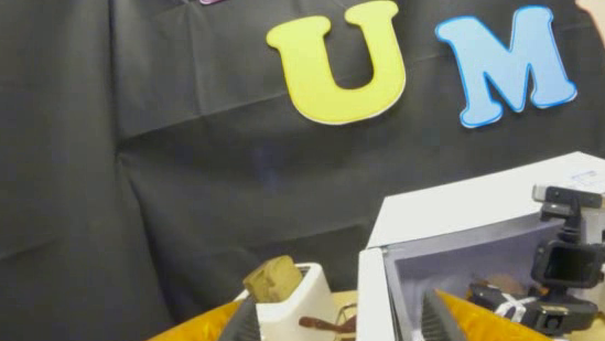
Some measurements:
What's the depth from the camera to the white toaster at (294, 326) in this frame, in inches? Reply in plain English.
The range from the camera to the white toaster at (294, 326) is 19.2 inches.

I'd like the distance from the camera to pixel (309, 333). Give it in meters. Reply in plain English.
The depth of pixel (309, 333) is 0.510 meters.

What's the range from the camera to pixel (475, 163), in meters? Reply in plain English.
Along the camera's viewing axis, pixel (475, 163) is 0.758 meters out.

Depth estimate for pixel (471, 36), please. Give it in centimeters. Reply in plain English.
From where the picture was taken, pixel (471, 36) is about 73.9 centimeters away.

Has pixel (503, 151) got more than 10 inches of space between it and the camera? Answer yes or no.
Yes.

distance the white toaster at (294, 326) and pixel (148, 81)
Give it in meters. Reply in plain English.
The distance of the white toaster at (294, 326) from pixel (148, 81) is about 0.786 meters.

